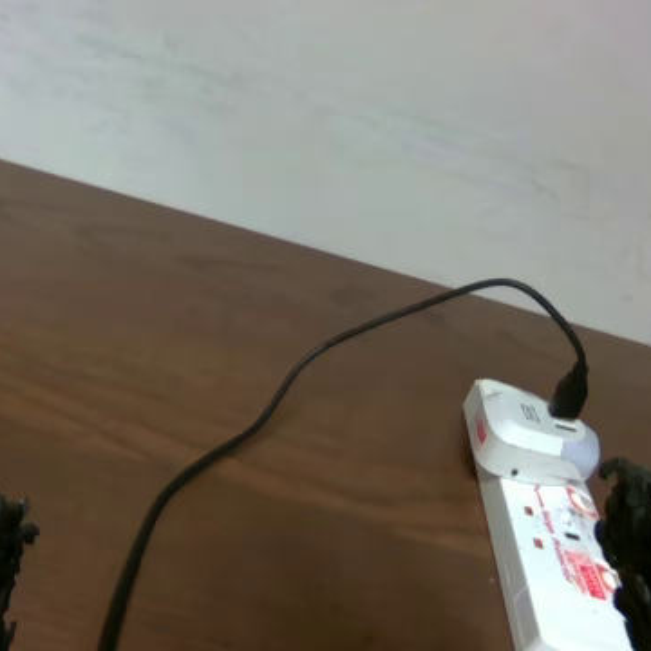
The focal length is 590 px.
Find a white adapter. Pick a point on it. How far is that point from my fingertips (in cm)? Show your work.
Where the fingertips would meet: at (293, 537), depth: about 9.5 cm
White adapter: at (536, 451), depth: about 32.6 cm
Ahead = object depth - fingertip depth = 32.6 - 9.5 = 23.1 cm
Right of the fingertips: about 13.5 cm
Down from the fingertips: about 3.7 cm
Straight-line distance = sqrt(ahead^2 + right^2 + down^2) = sqrt(23.1^2 + 13.5^2 + 3.7^2) = 27.0 cm
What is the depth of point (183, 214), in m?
0.580
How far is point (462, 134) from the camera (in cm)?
54.8
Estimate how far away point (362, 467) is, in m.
0.341
